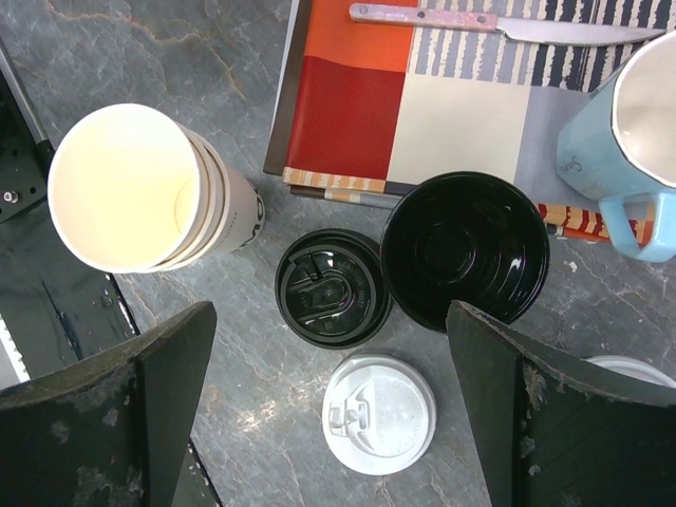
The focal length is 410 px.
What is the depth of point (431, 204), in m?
0.26
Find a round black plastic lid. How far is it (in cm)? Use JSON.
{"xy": [334, 300], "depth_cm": 29.3}
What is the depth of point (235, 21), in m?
0.36
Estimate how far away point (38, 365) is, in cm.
38.2
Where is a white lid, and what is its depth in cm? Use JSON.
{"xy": [378, 412], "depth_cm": 31.6}
